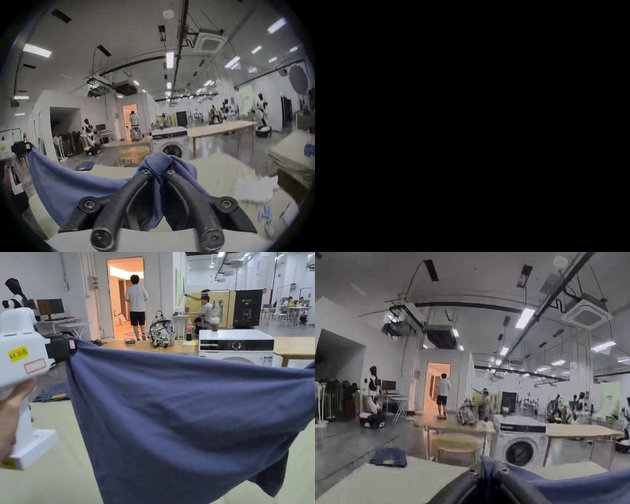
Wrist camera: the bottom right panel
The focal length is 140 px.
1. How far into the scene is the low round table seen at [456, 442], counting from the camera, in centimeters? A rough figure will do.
approx. 176 centimeters
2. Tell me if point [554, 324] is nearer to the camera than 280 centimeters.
no
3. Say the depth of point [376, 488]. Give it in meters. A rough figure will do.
approx. 0.48 meters
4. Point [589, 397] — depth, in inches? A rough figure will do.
approx. 206 inches
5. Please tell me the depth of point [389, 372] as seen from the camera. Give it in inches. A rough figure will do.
approx. 210 inches
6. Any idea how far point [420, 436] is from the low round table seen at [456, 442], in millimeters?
approx. 1822 millimeters
